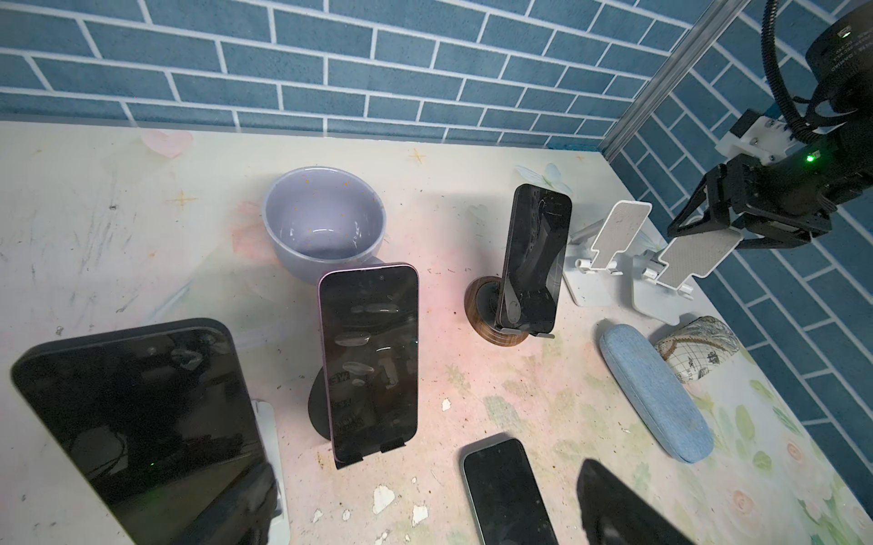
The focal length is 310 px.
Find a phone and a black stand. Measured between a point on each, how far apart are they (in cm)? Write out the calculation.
Phone: pixel (368, 299), depth ≈ 21.1 cm
Black stand: pixel (319, 418), depth ≈ 28.4 cm
Gap in the image plane ≈ 11.8 cm
Depth gap = 28.4 - 21.1 = 7.3 cm
Straight-line distance = √(gap in the image plane² + depth gap²) = √(11.8² + 7.3²) = 13.9 cm
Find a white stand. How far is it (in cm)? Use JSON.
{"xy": [265, 407], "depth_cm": 27.7}
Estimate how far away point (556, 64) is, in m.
0.524
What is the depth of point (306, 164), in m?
0.429
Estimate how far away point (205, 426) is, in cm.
15.5
